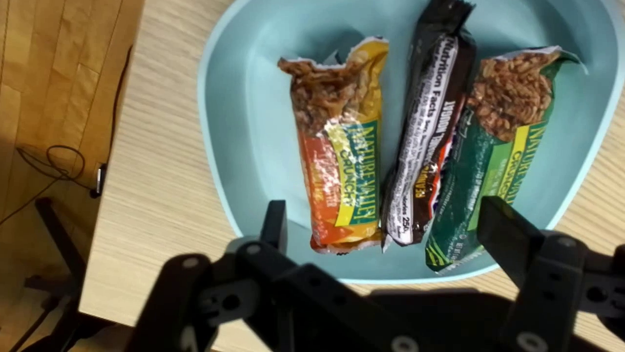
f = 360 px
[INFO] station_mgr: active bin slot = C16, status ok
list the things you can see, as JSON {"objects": ["orange and yellow wrapped granola bar", "dark brown wrapped bar", "green wrapped granola bar", "light blue container", "light wood-grain table", "black gripper", "wood floor", "black cable"]}
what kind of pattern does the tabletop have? light wood grain
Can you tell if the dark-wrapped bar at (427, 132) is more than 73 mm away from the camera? Yes.
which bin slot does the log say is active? The active bin slot is C16.
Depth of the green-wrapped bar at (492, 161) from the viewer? 167 mm.
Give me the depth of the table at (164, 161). 223 mm.
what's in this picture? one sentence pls A black gripper is positioned over a light blue container of wrapped snack bars on a light wood-grain table.
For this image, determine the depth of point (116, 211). 251 mm.
